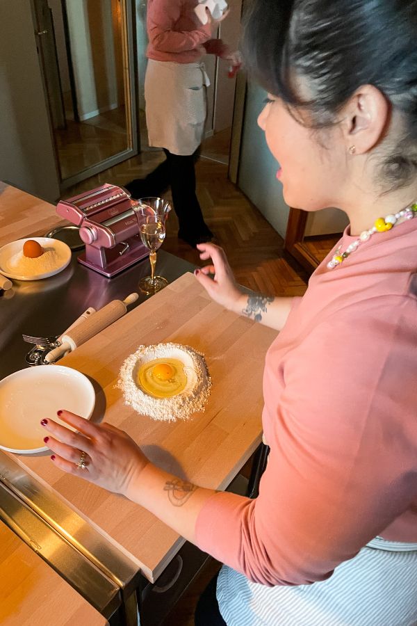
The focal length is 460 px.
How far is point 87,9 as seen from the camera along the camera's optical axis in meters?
3.37

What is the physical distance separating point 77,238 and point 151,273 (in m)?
0.28

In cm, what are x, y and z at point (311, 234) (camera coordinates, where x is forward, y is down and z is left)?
(294, -50, -66)

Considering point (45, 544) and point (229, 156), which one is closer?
point (45, 544)

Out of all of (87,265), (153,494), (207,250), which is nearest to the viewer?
(153,494)

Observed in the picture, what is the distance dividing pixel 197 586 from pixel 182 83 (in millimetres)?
2291

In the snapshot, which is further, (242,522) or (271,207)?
(271,207)

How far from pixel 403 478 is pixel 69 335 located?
72 cm

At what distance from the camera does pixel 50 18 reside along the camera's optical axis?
3.00m

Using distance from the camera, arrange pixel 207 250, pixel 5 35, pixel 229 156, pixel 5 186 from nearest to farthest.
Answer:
1. pixel 207 250
2. pixel 5 186
3. pixel 5 35
4. pixel 229 156

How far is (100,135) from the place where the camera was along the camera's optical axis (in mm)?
4016

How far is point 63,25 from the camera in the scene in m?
3.21

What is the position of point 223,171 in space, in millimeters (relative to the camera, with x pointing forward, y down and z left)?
(4055, -1246, -132)

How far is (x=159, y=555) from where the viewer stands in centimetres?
65

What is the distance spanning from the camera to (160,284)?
4.04ft

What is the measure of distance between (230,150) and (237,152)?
0.11 m

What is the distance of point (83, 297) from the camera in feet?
3.85

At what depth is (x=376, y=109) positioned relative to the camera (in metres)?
0.45

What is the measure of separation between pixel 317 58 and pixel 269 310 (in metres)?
0.61

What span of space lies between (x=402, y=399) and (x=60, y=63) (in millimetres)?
3648

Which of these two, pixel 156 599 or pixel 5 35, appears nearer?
pixel 156 599

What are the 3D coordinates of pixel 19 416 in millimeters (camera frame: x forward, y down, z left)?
(834, 187, 343)

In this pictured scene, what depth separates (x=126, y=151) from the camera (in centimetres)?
407
